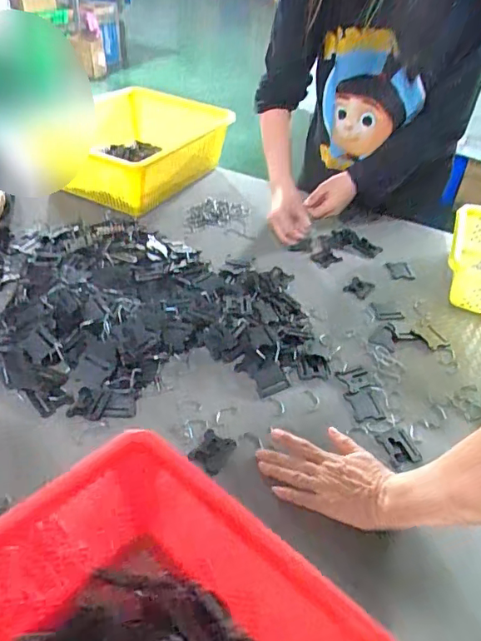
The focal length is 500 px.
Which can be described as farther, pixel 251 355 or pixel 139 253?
pixel 139 253

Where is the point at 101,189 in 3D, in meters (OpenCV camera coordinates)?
(-0.295, -0.277, 1.056)

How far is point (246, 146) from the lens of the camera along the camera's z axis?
244.3 centimetres

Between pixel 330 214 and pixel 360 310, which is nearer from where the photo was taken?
pixel 360 310

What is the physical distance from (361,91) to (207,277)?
514mm

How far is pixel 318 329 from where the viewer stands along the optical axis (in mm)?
809

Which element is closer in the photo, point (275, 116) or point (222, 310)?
point (222, 310)

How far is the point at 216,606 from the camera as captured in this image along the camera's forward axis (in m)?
0.36

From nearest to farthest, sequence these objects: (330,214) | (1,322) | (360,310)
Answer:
(1,322) → (360,310) → (330,214)

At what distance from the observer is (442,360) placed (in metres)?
0.78

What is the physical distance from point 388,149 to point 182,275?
1.770ft

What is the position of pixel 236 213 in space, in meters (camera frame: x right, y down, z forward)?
(-0.008, -0.240, 1.120)

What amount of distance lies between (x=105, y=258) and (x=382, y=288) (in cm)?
50.5

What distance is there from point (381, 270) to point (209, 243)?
344 mm

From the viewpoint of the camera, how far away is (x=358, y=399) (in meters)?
0.70

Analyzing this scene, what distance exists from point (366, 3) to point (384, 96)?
170mm

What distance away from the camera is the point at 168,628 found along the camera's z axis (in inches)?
13.71

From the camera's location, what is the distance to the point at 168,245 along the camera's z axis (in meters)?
0.94

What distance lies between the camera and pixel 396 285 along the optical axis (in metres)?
0.94

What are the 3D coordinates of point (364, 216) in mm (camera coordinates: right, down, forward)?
(284, -238, 1147)

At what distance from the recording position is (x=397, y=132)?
1034 mm

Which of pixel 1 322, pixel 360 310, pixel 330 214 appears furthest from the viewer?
pixel 330 214

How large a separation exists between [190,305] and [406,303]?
38.9 cm
